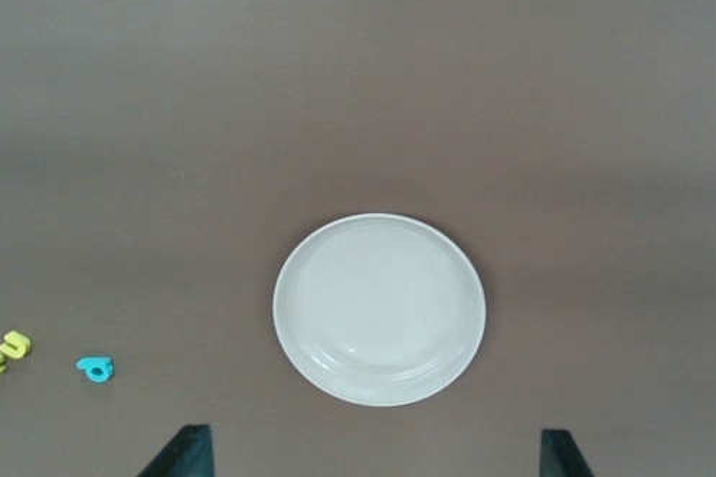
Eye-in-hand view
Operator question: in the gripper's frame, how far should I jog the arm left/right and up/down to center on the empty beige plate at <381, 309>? 2.2 centimeters left, 5.2 centimeters down.
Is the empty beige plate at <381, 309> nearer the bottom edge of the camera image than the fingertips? No.
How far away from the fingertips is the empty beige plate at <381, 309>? 37.9 centimeters.
